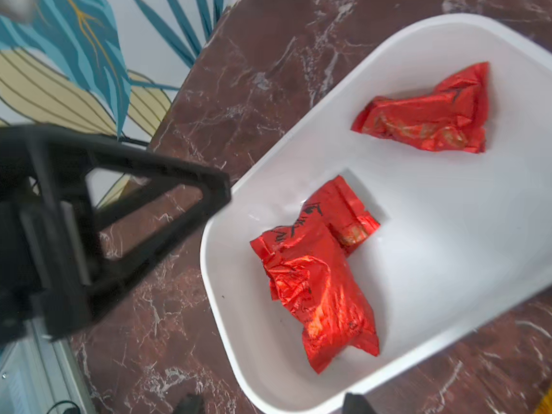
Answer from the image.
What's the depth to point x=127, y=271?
0.123 metres
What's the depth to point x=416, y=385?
0.212 metres
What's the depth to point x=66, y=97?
0.438 metres
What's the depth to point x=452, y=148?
0.233 metres
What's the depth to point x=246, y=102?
0.384 metres
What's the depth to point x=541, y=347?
0.187 metres
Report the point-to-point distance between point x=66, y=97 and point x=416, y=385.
0.504 metres
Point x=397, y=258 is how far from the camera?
0.240 metres
